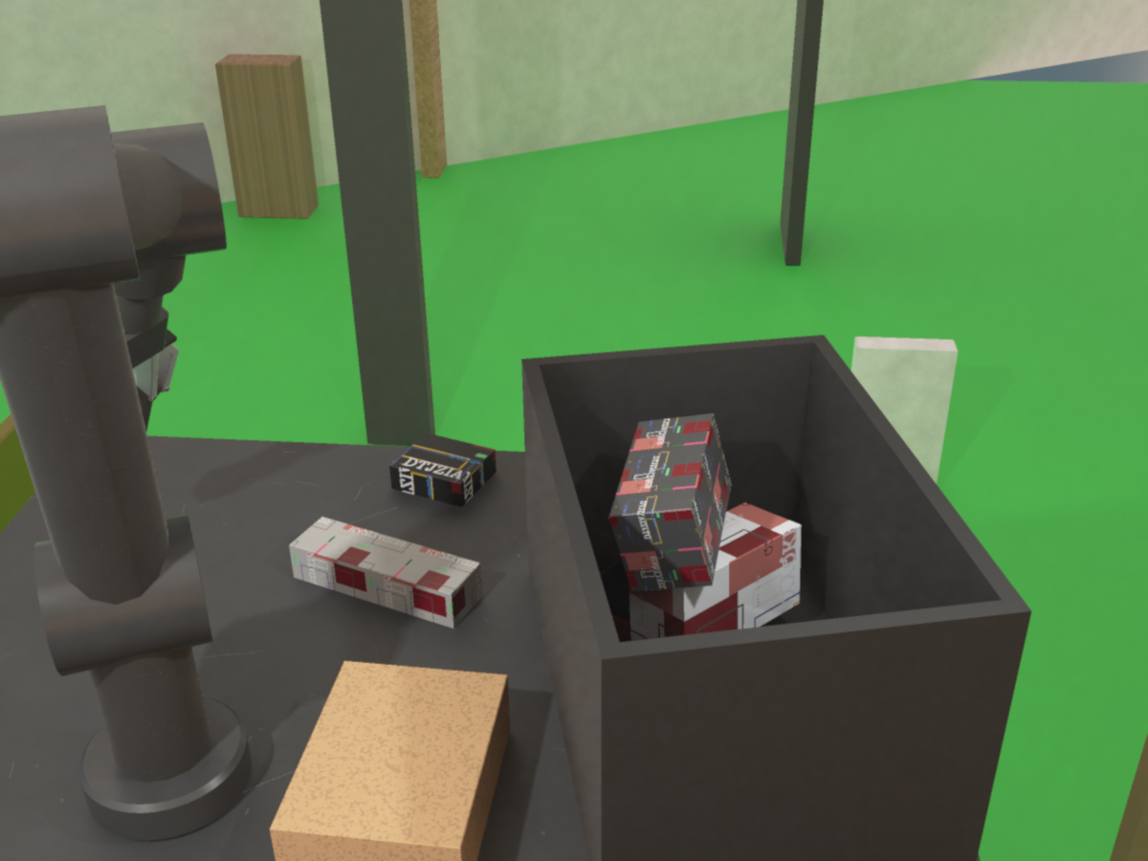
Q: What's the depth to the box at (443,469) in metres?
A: 1.25m
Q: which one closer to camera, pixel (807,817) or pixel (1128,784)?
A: pixel (807,817)
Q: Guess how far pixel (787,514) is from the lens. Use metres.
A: 1.14m
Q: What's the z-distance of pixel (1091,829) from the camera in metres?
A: 1.81m
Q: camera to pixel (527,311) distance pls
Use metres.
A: 3.35m
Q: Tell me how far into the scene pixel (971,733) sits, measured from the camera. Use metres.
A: 0.79m
